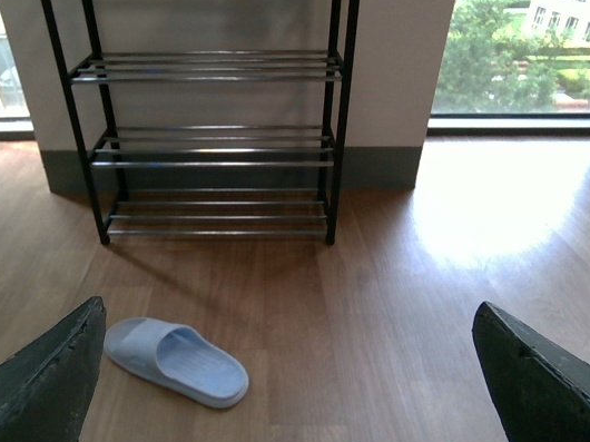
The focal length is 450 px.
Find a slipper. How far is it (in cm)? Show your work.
Position in the image: (166, 353)
Edges: (166, 385), (191, 327)
Apparent span = sqrt((191 - 166)^2 + (385 - 327)^2) = 63 px
Physical span: about 9.6 cm
Distance from the camera = focal length * physical span / apparent span = 450 * 9.6 / 63 = 68.6 cm
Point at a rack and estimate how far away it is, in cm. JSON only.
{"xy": [126, 147], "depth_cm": 109.4}
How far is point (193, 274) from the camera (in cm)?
87.3
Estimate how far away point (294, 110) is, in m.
1.056
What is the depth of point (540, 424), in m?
0.078
